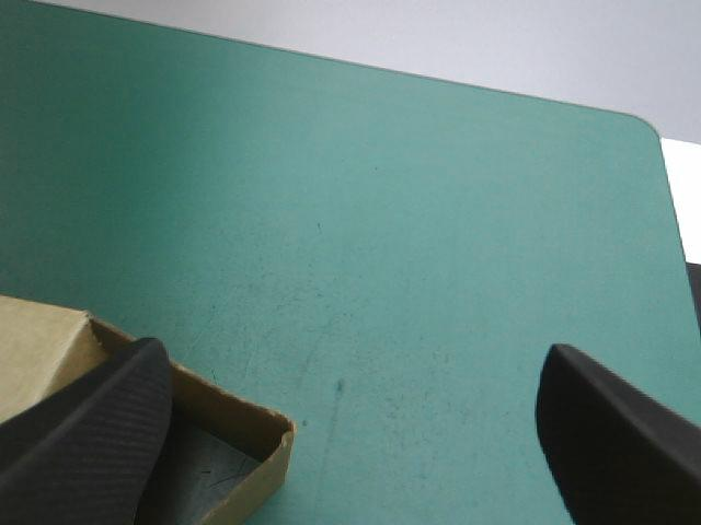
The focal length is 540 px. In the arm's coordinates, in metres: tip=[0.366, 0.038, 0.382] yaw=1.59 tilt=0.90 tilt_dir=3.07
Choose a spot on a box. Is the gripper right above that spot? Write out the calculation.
Box: at (236, 420)
Where the gripper would land: (295, 499)
Offset right in the picture ≈ -0.042 m
Offset up in the picture ≈ 0.038 m
Picture right, in the arm's axes = (cos(yaw), sin(yaw)) = (cos(1.59), sin(1.59)) = (-0.019, 1.000)
Picture up, in the arm's axes = (-sin(yaw), cos(yaw)) = (-1.000, -0.019)
Move = offset right × picture right + offset up × picture up = -0.042 × (-0.019, 1.000) + 0.038 × (-1.000, -0.019) = (-0.037, -0.043) m
Target = tip + move = (0.366, 0.038) + (-0.037, -0.043) = (0.329, -0.005) m
Length of the move = √((-0.037)² + (-0.043)²) = 0.057 m
Lined up (within 0.02 m)? 0.057 ≥ 0.02, so no
